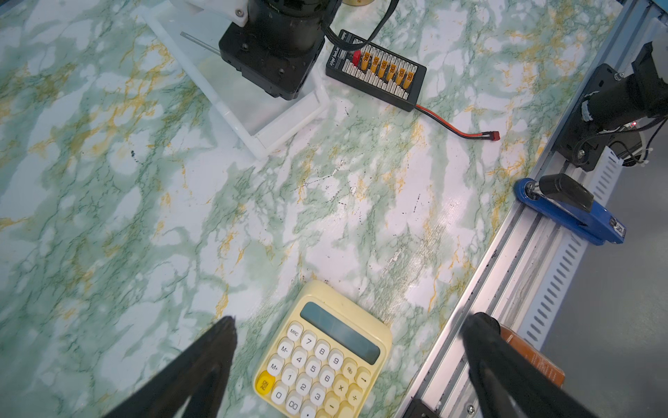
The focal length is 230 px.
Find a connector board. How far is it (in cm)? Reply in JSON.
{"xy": [372, 68], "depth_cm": 34.8}
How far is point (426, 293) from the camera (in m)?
0.32
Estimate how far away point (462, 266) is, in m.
0.33
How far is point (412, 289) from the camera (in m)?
0.32
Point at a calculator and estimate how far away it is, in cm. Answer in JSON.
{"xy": [325, 356], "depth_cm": 26.5}
